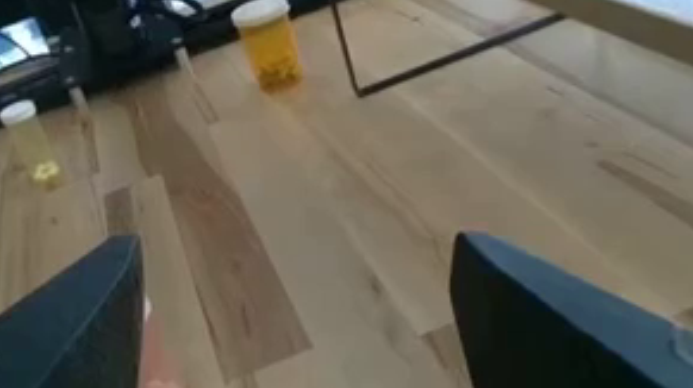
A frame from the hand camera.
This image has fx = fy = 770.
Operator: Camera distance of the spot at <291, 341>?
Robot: 36.6 cm
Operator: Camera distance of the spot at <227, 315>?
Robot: 39.0 cm
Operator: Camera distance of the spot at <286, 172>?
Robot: 50.1 cm
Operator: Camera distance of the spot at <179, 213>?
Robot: 48.8 cm
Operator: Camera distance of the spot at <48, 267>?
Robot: 46.9 cm
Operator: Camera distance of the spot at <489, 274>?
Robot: 9.6 cm
